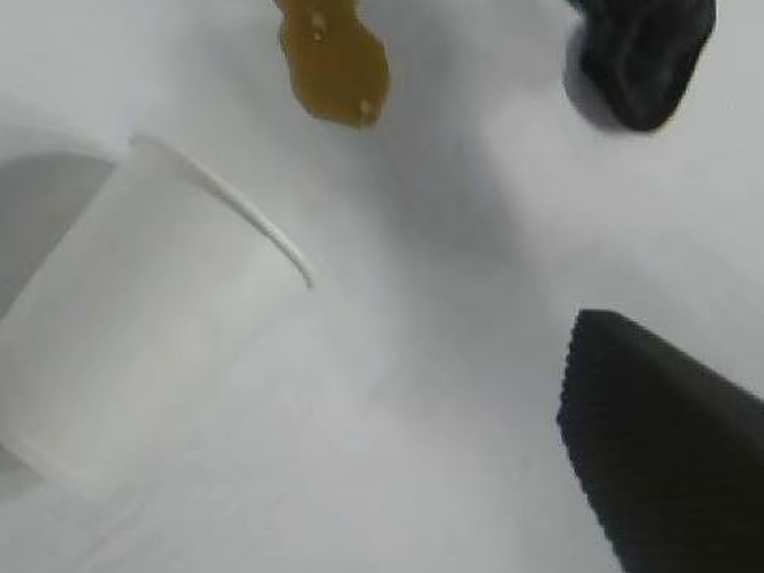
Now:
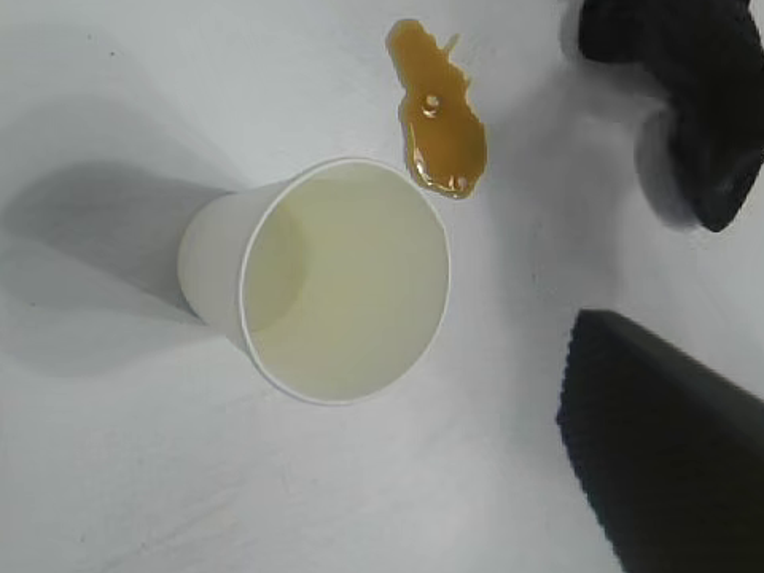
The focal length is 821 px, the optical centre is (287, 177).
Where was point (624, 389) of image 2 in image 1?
on the gripper
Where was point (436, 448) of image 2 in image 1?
[379, 408]
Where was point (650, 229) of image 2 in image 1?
[586, 133]
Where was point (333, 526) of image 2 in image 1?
[270, 515]
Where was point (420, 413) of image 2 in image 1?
[355, 372]
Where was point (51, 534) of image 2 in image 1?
out of view
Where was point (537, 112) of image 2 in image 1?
[440, 20]
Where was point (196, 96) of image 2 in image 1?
[27, 48]
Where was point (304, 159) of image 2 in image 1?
[174, 107]
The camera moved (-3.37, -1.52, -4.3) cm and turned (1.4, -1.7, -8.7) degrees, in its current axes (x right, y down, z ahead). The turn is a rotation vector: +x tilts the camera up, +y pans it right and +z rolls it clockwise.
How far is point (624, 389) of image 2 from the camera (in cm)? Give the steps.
Same point in image 1: it moves with the camera, so can't triangulate
Estimated depth ~ 10.6 cm
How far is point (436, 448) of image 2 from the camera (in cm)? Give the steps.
Same point in image 1: (379, 408)
Lens distortion: small
Corrected for the turn = (379, 408) rotated by (-1.4, 1.7, 8.7) degrees = (366, 444)
Shift in x = 366 - 436 = -70 px
Pixels from centre = 366 - 287 = 79 px
Depth = (focal length * move right - pixels from centre * move ahead) / shift = (821 * (-3.37) - 79 * (-4.3)) / (-70) = (-2766.77 - (-339.7)) / (-70) = -2427.07 / (-70) = 34.7 cm
